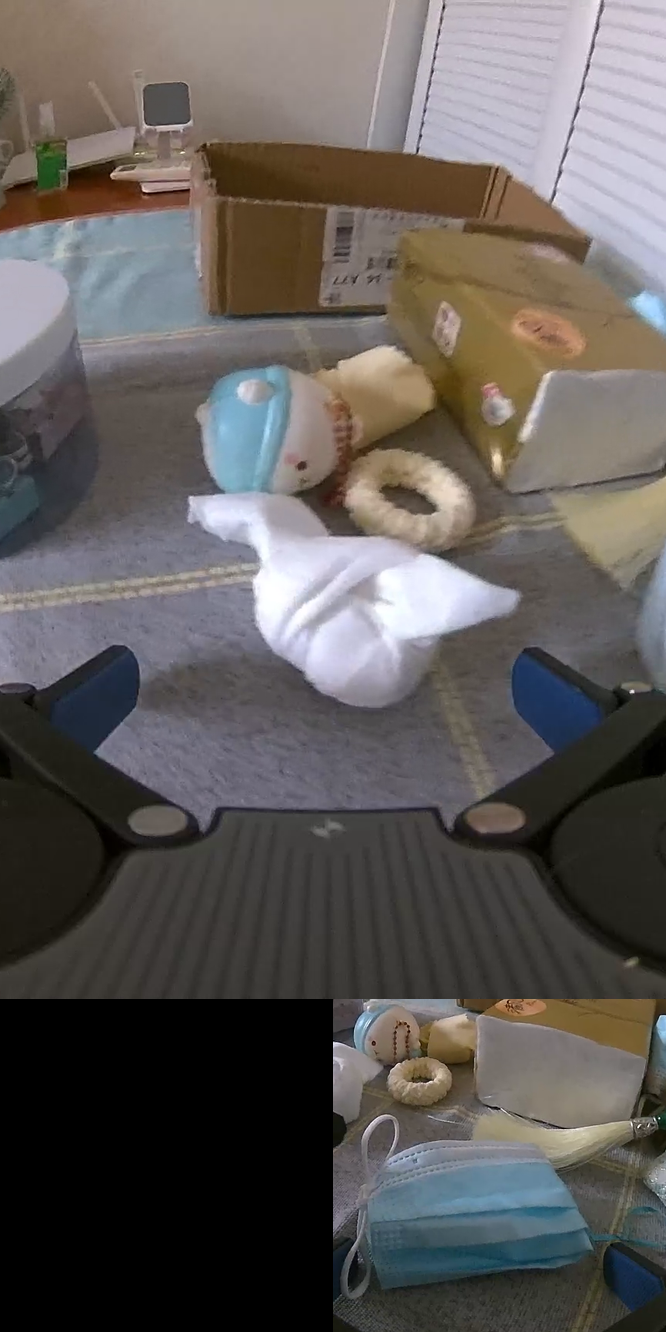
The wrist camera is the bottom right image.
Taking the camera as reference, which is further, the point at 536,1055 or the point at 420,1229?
the point at 536,1055

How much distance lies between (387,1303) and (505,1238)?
0.053 m

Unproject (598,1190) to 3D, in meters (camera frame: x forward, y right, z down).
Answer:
(0.187, 0.050, 0.013)

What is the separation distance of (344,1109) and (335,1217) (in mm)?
70

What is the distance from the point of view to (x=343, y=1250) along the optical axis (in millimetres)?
116

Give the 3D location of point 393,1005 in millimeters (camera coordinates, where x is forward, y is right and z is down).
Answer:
(247, -75, -114)

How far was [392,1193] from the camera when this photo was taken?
137 millimetres

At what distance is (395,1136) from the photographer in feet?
0.685

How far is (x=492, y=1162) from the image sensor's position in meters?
0.153

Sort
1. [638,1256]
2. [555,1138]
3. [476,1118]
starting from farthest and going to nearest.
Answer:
[476,1118]
[555,1138]
[638,1256]

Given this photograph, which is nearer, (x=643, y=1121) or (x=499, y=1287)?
(x=499, y=1287)

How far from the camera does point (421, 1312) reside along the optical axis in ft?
0.440

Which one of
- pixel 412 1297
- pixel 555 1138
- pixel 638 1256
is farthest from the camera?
pixel 555 1138

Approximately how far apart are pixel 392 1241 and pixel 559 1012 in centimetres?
15.3

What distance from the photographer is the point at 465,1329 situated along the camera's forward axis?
0.428 feet

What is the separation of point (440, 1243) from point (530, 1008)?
0.475 feet

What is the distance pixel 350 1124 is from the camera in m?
0.217

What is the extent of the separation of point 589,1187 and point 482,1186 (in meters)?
0.068

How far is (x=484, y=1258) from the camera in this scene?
0.445 ft

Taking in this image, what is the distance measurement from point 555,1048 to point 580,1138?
1.93 inches

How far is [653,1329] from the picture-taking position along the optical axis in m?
0.064

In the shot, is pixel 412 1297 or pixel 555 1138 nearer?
pixel 412 1297

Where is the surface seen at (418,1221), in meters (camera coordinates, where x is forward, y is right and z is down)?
(0.130, -0.028, 0.019)
